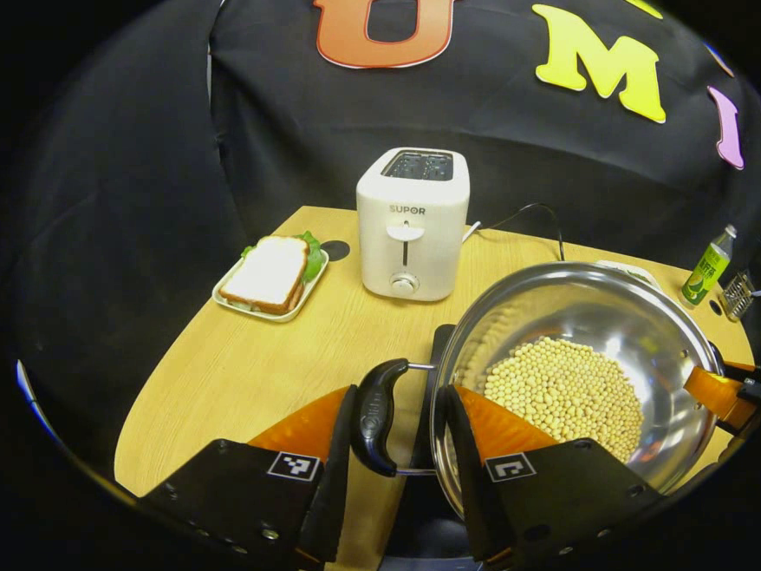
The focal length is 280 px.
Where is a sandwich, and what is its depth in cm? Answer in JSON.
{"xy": [268, 274], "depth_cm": 31.2}
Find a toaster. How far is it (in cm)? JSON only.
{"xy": [412, 220], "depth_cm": 26.3}
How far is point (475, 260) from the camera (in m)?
0.426
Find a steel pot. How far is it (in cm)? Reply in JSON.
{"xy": [577, 364], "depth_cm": 20.4}
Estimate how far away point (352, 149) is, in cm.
51.0
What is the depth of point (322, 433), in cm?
9.1
